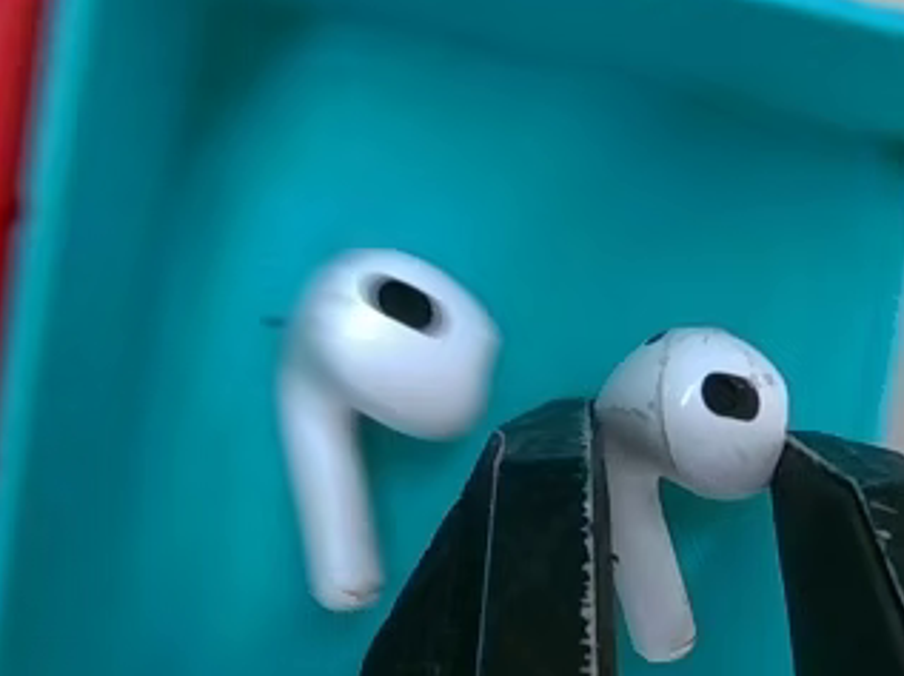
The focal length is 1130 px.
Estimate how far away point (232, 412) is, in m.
0.101
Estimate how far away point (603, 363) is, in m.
0.108
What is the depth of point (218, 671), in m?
0.103
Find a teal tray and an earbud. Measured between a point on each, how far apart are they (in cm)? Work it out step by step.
Teal tray: pixel (312, 58), depth ≈ 9.5 cm
Earbud: pixel (392, 343), depth ≈ 9.4 cm
Offset in the image plane ≈ 2.5 cm
Depth offset = 9.5 − 9.4 = 0.1 cm
Straight-line distance = √(offset in the image plane² + depth offset²) = √(2.5² + 0.1²) = 2.5 cm
